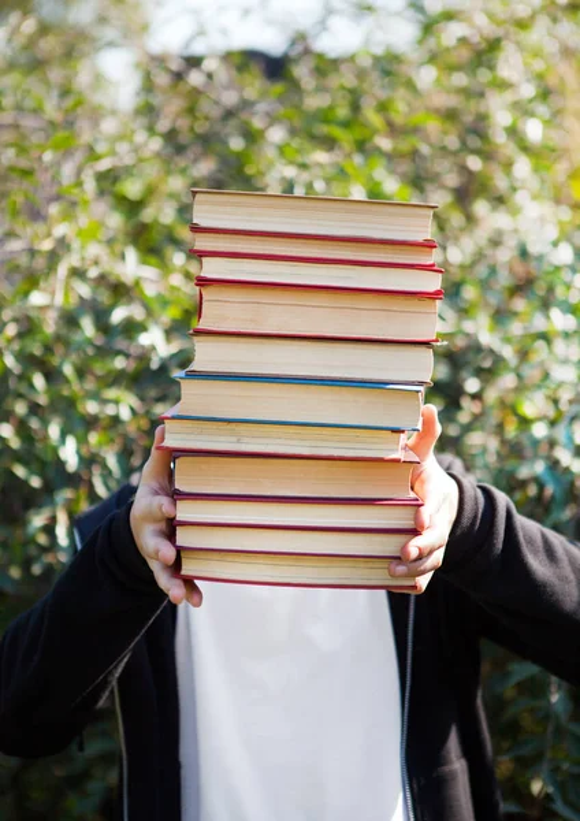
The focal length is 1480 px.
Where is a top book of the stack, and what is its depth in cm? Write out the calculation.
Position in the image: (312, 214)
Opposite edges: (194, 208), (430, 222)
Span in the image = sqrt((430 - 194)**2 + (222 - 208)**2) = 236 px
True span ~ 19.8 cm
Depth = focal length * true span / span in the image = 1480 * 19.8 / 236 = 124.2 cm
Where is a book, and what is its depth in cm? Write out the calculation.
Position in the image: (298, 401)
Opposite edges: (181, 393), (419, 407)
Span in the image = sqrt((419 - 181)**2 + (407 - 393)**2) = 238 px
True span ~ 20.0 cm
Depth = focal length * true span / span in the image = 1480 * 20.0 / 238 = 124.4 cm
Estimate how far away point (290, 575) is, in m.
1.236
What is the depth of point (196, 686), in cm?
148.8
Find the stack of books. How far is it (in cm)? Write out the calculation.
Position in the image: (304, 389)
Opposite edges: (282, 583), (326, 197)
Span in the image = sqrt((326 - 282)**2 + (583 - 197)**2) = 388 px
True span ~ 32.6 cm
Depth = focal length * true span / span in the image = 1480 * 32.6 / 388 = 124.4 cm
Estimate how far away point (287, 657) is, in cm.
148.8
